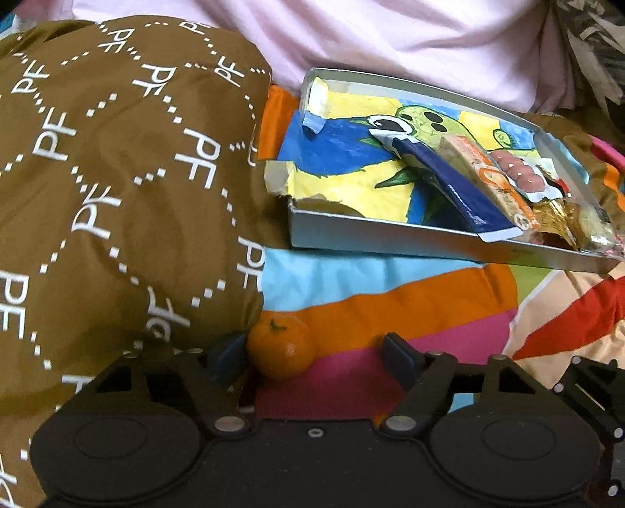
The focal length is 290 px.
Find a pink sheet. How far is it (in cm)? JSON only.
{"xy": [390, 35], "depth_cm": 27.6}
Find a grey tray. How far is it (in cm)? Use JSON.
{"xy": [390, 234], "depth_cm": 17.4}
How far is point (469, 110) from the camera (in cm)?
31.6
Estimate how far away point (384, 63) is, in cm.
29.0
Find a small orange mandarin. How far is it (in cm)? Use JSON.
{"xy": [280, 347], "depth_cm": 13.8}
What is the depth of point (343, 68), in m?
0.299
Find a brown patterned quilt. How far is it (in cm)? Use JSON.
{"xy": [116, 176], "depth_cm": 12.4}
